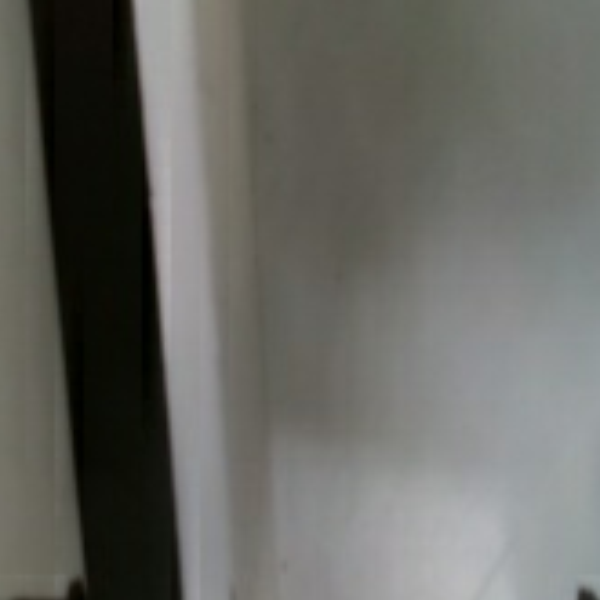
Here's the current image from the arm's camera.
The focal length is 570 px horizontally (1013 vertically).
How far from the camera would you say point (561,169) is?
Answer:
8.5 centimeters
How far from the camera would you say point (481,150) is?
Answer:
8.6 centimeters
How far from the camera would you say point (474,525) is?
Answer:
9.4 centimeters
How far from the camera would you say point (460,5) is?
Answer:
8.4 centimeters
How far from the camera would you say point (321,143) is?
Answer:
8.8 centimeters
